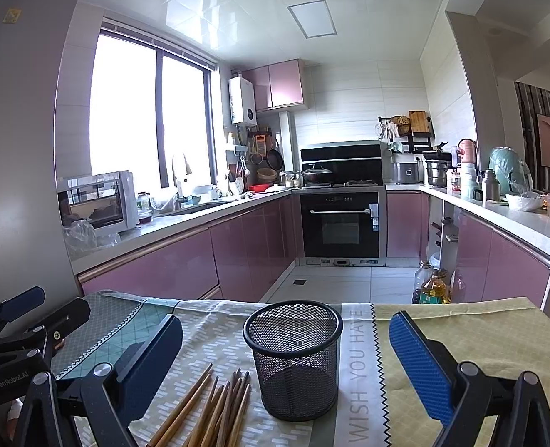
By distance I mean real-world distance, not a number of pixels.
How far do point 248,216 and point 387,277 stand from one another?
1.33 meters

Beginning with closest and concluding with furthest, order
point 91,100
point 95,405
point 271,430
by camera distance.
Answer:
1. point 95,405
2. point 271,430
3. point 91,100

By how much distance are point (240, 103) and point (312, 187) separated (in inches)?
45.04

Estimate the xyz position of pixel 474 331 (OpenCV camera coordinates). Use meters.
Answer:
(0.282, 0.145, 0.255)

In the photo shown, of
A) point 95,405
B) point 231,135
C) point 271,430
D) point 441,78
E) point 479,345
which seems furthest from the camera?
point 231,135

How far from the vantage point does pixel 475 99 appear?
1.16m

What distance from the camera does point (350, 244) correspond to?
2385 mm

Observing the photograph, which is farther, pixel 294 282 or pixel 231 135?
pixel 231 135

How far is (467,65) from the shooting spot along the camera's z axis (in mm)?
1118

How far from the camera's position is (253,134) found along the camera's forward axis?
2813mm

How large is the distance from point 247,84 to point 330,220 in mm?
1711

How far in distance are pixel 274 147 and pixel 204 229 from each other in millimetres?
2001

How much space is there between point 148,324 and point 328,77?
301.9 centimetres

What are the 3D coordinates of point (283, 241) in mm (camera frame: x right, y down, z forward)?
(76, 162, 2285)

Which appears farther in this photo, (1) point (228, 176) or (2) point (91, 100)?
(1) point (228, 176)

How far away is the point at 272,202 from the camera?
2.06 m

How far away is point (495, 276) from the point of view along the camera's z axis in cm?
63.9

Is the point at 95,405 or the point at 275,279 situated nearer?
the point at 95,405

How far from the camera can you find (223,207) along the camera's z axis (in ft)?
4.52

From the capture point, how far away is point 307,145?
2.79 meters

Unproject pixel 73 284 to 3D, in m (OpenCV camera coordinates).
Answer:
(-0.509, 0.138, 0.482)

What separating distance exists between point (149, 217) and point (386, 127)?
244.0cm

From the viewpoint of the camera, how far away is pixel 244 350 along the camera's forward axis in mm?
315
